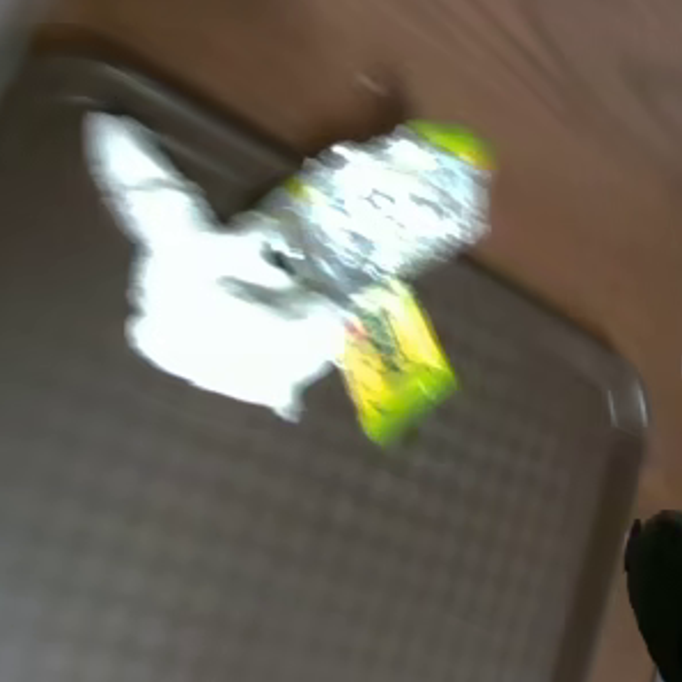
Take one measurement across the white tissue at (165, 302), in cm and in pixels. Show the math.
True span ≈ 6.3 cm
Opposite edges: (133, 346), (222, 226)
Apparent span = √((222 − 133)² + (346 − 226)²) = 149 px
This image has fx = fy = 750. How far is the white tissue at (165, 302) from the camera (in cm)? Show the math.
Depth = focal length × true span ÷ apparent span = 750 × 6.3 ÷ 149 = 31.7 cm
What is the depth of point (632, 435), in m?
0.456
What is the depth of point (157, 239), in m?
0.304
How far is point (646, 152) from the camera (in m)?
0.472
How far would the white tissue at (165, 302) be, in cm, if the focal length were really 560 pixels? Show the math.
Depth = focal length × true span ÷ apparent span = 560 × 6.3 ÷ 149 = 23.7 cm
